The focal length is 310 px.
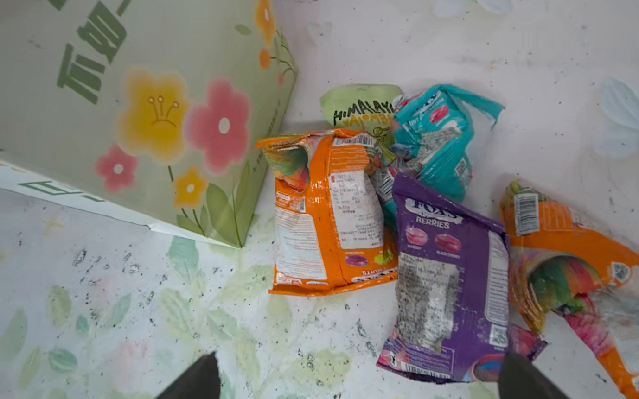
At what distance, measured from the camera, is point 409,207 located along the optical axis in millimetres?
226

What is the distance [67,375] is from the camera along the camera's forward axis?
1.120 ft

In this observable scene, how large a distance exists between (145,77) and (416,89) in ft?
0.825

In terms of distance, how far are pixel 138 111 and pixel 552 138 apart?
1.127ft

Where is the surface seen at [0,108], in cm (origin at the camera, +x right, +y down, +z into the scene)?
(-12.4, -3.4, 14.1)

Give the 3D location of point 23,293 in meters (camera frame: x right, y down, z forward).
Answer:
(-0.314, 0.093, 0.383)

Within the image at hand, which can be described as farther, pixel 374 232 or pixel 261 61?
pixel 261 61

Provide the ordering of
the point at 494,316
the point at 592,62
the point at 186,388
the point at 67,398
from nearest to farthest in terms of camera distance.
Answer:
1. the point at 186,388
2. the point at 494,316
3. the point at 592,62
4. the point at 67,398

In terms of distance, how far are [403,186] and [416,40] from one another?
208 mm

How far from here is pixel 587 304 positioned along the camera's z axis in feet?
0.635

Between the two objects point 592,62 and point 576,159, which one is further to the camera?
point 592,62

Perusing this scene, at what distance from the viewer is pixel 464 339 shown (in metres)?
0.195

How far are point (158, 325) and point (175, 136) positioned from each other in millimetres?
197

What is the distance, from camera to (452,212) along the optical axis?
223 mm

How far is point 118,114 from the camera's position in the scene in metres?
0.186

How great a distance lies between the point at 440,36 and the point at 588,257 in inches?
10.47

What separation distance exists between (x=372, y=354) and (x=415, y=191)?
14.1 centimetres

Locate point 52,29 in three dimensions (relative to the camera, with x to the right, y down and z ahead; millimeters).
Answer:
(-114, -70, 152)

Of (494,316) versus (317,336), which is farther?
(317,336)

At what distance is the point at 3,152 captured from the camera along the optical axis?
0.473 feet

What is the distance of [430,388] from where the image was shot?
251mm

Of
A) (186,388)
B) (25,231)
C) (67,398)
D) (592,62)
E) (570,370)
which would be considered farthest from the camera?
(25,231)

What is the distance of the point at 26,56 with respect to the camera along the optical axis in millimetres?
145
